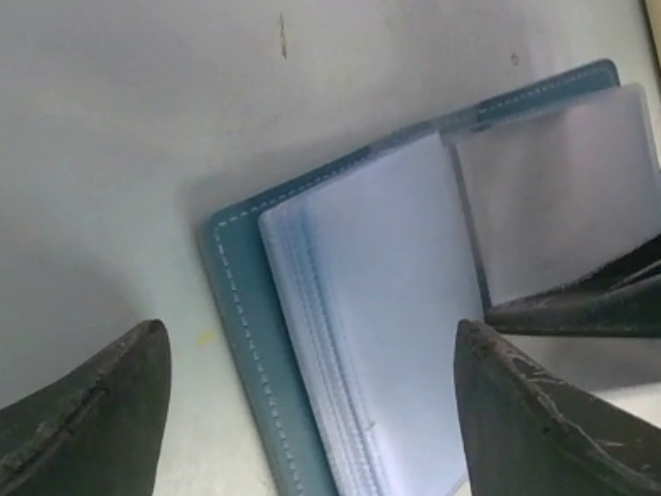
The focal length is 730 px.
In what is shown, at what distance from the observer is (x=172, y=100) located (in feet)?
0.510

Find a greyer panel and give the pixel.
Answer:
(562,199)

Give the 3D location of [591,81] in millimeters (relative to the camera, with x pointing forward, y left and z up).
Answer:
(223, -80, 51)

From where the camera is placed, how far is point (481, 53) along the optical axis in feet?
0.773

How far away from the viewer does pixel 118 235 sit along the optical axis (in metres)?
0.147

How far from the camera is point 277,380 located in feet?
0.555

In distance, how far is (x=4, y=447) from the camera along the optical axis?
8.3cm

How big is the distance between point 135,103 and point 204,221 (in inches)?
1.16

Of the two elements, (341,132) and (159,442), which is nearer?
(159,442)

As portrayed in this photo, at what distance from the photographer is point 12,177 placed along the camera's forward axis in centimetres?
13.2

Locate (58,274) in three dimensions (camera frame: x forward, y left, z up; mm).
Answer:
(138, 52, -5)

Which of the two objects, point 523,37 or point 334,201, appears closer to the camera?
point 334,201

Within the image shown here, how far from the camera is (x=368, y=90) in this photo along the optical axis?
198 millimetres

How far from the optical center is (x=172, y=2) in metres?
0.155

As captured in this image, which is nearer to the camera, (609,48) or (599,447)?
(599,447)

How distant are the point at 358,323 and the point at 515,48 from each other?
126mm

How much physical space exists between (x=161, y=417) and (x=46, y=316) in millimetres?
29

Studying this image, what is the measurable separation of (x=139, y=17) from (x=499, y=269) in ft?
0.411
